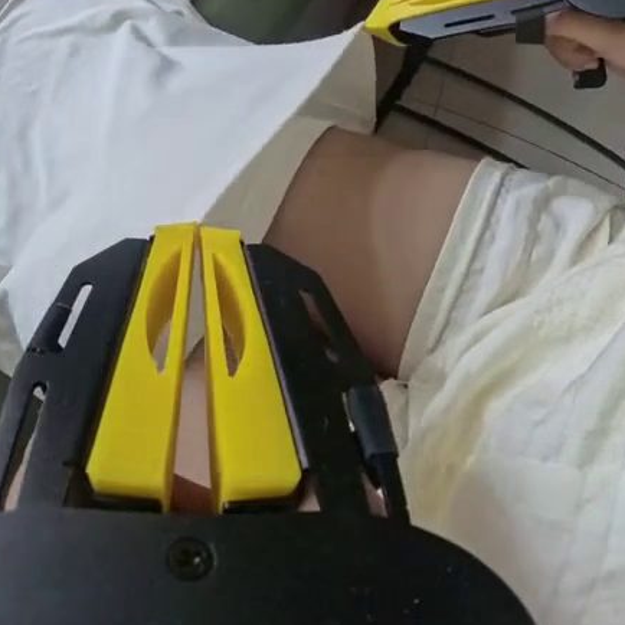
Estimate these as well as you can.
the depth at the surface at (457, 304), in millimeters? ~297mm
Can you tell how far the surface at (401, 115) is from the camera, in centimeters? ~113.9cm
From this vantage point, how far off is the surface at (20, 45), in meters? ~0.428m
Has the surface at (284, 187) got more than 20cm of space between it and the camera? yes
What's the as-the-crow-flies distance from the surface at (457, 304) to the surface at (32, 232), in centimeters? ~42.4cm
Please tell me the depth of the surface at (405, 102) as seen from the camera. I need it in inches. ~45.4in
